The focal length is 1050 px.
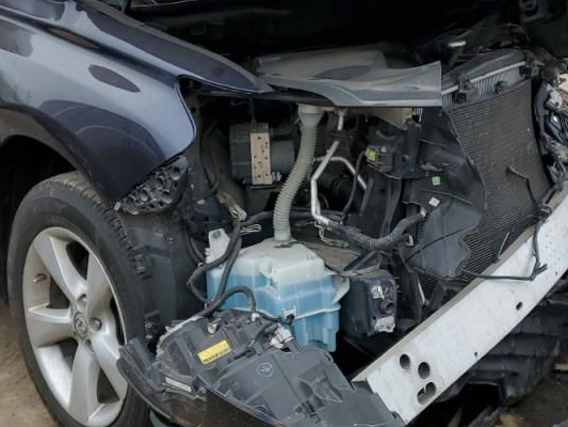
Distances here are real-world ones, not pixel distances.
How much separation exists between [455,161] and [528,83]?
0.52 metres

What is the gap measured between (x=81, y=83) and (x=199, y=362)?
2.64ft

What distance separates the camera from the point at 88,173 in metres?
2.64

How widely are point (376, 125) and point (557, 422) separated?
47.5 inches

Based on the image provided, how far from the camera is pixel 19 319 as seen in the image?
124 inches

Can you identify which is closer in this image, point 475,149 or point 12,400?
point 475,149

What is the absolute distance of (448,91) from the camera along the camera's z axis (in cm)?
265

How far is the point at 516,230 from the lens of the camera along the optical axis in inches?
113

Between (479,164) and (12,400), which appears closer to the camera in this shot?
(479,164)

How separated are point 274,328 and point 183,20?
2.79ft

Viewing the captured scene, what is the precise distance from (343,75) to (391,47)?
365 millimetres

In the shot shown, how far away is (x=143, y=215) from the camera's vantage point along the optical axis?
262cm

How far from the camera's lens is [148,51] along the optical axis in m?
2.61

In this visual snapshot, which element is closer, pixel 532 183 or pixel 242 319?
pixel 242 319

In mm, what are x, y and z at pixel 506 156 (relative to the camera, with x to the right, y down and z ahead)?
(610, -157, 2890)

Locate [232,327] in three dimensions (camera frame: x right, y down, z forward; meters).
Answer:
(-0.12, 0.27, 2.50)

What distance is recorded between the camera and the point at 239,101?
8.92ft

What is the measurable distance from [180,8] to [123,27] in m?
0.16

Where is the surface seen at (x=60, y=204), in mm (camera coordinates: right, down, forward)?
(-599, -25, 2800)

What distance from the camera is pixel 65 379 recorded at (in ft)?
10.1

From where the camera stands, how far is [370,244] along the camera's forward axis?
2.62 meters
